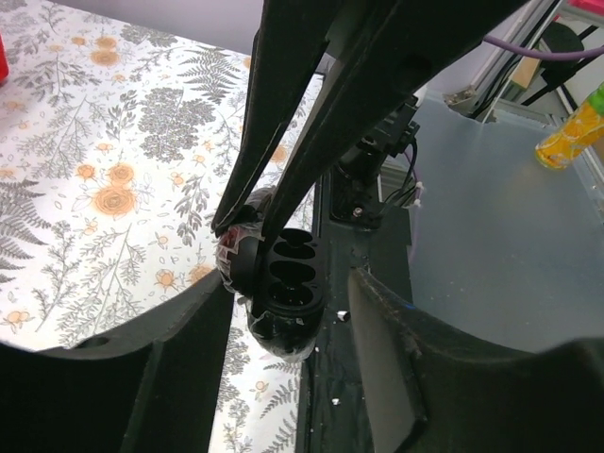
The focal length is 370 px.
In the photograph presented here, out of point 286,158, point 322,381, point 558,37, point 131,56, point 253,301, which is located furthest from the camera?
point 558,37

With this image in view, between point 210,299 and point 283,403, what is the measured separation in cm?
27.2

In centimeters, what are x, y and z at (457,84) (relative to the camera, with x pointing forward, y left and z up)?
(72.3, -32.0, 28.6)

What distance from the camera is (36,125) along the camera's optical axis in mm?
459

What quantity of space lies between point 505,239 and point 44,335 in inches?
23.12

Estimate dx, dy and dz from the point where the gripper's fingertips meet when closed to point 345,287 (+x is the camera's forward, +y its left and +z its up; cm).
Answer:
(28.5, -6.1, -4.9)

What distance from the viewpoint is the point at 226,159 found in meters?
0.503

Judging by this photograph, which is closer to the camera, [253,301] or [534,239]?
[253,301]

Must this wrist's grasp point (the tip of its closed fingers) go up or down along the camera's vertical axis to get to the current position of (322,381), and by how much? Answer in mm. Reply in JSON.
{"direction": "down", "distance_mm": 133}

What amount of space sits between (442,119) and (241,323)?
1.799ft

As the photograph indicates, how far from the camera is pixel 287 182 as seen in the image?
11.0 centimetres

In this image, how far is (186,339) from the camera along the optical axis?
8.8 centimetres

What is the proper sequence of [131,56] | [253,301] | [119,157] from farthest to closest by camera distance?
1. [131,56]
2. [119,157]
3. [253,301]

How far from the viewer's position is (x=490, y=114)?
73.1 centimetres

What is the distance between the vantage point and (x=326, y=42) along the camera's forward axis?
86 millimetres

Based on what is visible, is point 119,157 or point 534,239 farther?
point 534,239

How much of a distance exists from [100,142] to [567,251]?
27.27 inches

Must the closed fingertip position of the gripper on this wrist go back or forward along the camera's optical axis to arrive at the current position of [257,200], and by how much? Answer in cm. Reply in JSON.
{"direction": "back", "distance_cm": 2.5}

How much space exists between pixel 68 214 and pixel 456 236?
495mm

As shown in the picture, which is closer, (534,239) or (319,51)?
(319,51)

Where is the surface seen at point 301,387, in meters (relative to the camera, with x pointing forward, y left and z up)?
(0.357, -0.007, -0.152)

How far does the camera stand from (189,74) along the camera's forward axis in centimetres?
59.0

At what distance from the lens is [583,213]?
2.067ft

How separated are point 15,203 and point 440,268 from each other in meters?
0.507

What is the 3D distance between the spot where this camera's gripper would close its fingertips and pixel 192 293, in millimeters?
49

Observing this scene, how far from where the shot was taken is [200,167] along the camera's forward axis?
0.484 metres

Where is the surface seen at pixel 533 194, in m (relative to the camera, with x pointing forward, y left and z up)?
(0.627, -0.409, 0.060)
